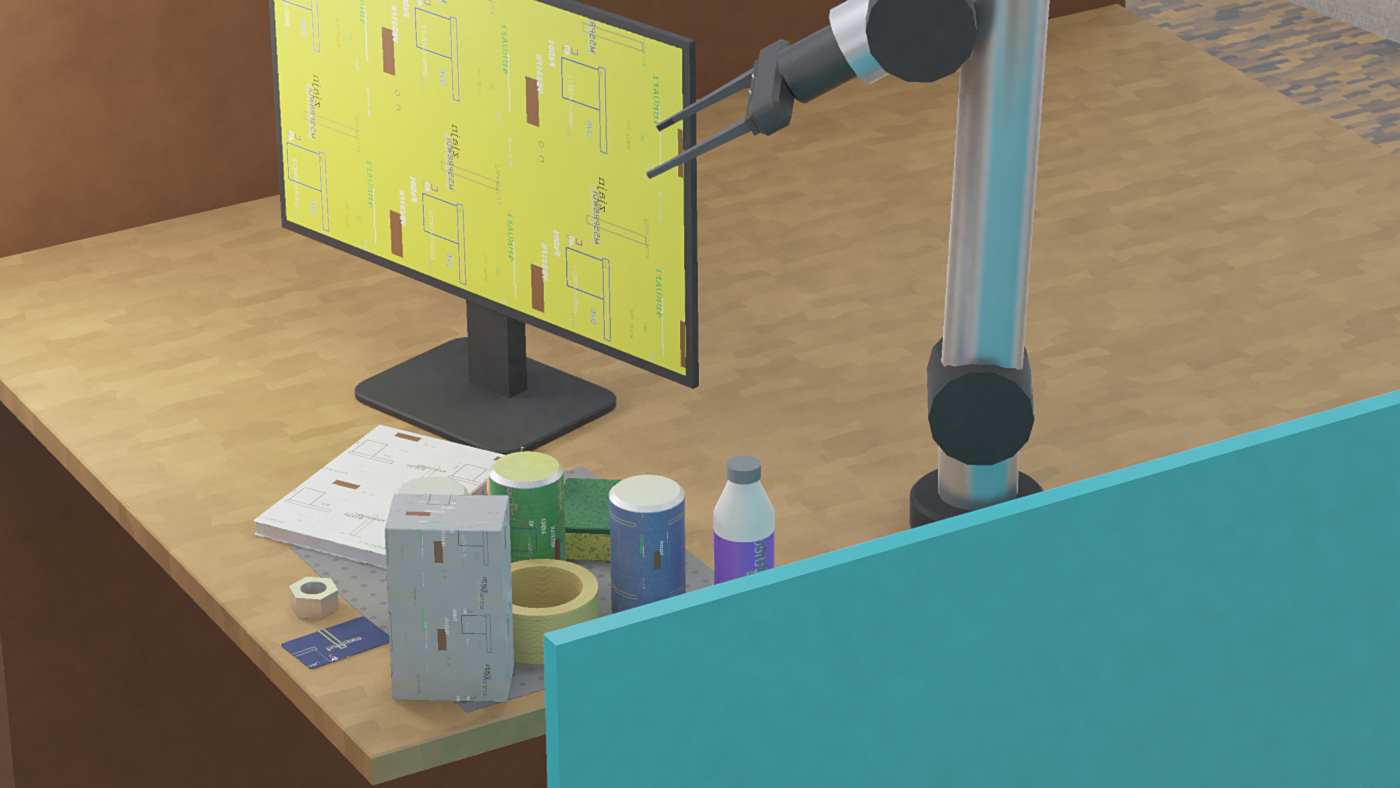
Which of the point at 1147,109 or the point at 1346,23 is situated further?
the point at 1346,23

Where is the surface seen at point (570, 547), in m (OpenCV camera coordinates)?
(-0.117, 0.139, 3.912)

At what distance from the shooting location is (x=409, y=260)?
421.0 centimetres

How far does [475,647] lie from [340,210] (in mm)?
725

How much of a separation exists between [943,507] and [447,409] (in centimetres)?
53.2

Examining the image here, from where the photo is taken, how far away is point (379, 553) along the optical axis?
3.90 meters

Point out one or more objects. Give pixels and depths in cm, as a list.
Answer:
- card [336, 642]: 378.7 cm
- monitor [498, 192]: 408.6 cm

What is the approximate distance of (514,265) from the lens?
4.11 metres

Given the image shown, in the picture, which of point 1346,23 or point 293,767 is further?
point 1346,23

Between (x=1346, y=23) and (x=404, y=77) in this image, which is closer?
(x=404, y=77)

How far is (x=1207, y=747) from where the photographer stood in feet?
11.78

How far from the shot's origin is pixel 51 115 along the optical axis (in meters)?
4.49

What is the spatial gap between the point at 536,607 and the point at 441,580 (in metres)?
0.20

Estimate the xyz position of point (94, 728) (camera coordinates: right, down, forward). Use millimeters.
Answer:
(-673, 372, 4811)

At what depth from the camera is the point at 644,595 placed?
3.79 meters

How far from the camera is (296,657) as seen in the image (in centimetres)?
376.4

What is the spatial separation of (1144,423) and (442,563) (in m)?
0.83

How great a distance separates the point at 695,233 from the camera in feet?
12.89
